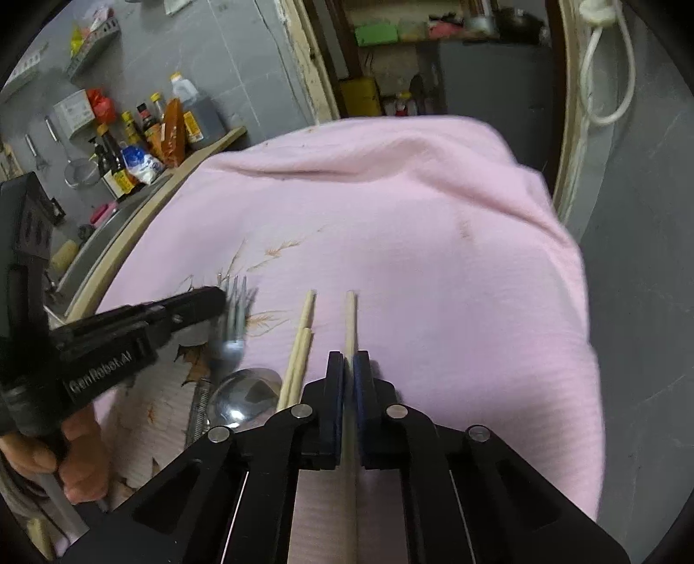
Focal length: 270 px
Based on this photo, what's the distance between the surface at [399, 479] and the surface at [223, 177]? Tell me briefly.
The distance is about 37.3 cm.
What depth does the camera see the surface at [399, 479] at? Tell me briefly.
8.7 cm, roughly.
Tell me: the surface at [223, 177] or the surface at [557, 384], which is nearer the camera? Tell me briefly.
the surface at [557, 384]
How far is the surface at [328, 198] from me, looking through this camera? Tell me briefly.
22.1 cm or so.
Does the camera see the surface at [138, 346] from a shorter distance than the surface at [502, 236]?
Yes
